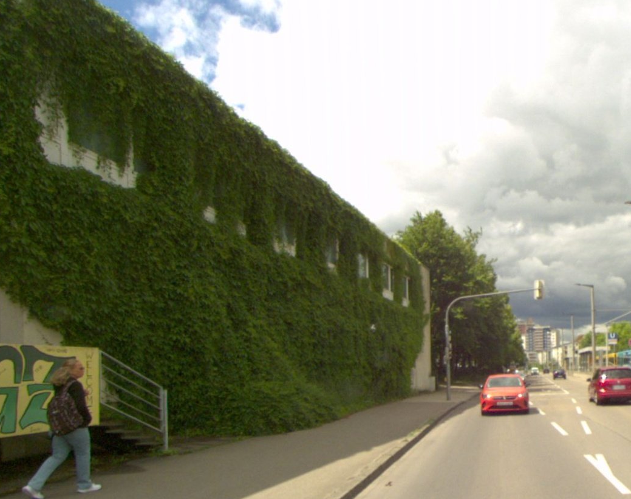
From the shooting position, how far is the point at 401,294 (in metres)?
31.1

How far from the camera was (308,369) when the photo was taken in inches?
736

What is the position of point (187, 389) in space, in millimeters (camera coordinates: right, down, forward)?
(-2607, 3087, 13209)

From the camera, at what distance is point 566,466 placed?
815 cm

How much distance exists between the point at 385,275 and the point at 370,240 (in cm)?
260

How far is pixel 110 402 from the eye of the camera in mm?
12026

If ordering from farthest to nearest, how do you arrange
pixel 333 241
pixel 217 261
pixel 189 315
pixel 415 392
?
pixel 415 392 → pixel 333 241 → pixel 217 261 → pixel 189 315

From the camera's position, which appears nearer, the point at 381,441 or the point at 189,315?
the point at 381,441

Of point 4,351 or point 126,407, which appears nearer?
point 4,351

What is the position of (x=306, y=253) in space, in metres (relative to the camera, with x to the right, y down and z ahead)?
(-0.10, 0.14, 20.41)

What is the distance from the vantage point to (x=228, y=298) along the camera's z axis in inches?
597

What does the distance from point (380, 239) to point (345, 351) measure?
782 cm

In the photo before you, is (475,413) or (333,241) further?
(333,241)

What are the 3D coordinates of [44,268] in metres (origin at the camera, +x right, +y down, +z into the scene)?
(-4.09, 0.45, 11.04)

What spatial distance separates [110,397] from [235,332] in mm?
3801

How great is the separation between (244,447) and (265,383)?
276cm

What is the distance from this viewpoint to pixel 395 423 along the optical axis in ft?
53.6

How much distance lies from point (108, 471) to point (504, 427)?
1000 centimetres

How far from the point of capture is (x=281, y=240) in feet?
61.6

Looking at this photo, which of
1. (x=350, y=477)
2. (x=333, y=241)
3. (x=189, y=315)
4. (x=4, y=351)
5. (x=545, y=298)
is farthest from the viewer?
(x=545, y=298)

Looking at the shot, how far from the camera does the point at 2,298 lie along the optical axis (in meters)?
10.5

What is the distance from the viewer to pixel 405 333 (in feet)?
97.6

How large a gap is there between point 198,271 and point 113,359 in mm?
3073
